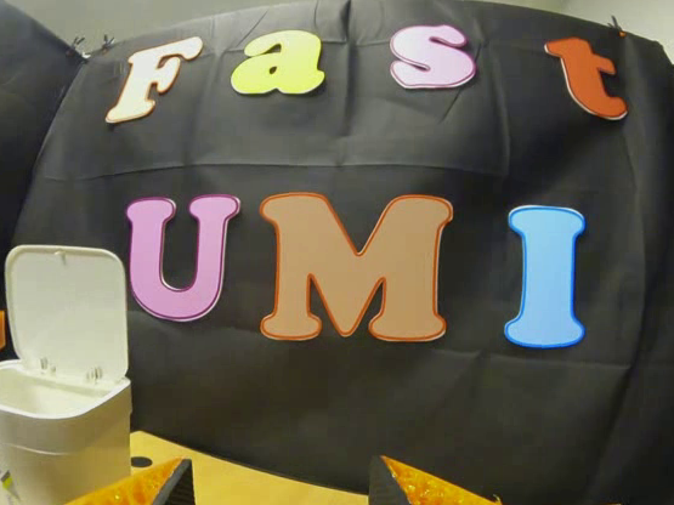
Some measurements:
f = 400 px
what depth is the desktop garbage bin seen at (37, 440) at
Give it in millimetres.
about 222 mm
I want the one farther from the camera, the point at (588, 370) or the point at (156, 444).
the point at (156, 444)
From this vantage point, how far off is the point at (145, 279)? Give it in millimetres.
about 784 mm
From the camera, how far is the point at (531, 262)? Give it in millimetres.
about 630 mm
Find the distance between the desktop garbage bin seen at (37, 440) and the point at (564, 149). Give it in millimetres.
about 903 mm
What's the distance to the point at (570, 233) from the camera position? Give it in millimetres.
about 623 mm
